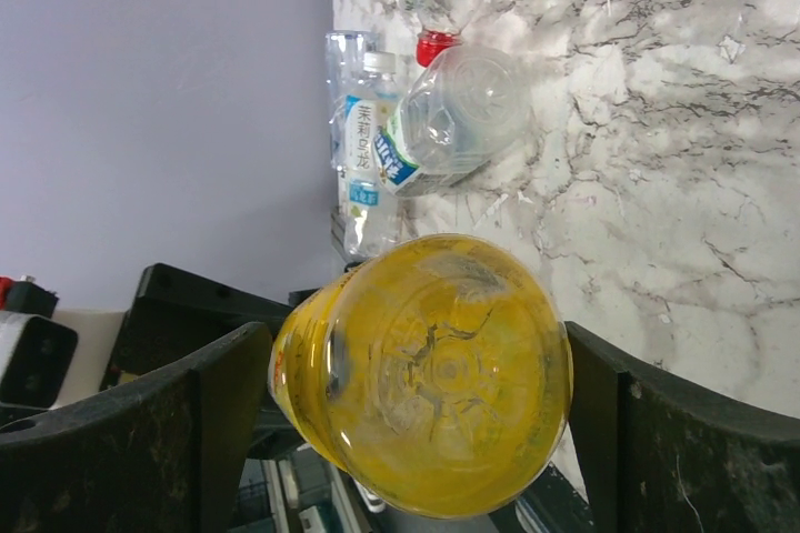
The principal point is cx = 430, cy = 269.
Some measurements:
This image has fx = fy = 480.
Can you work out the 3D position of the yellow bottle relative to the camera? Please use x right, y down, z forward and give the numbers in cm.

(-0.2, 2.4, 12.3)

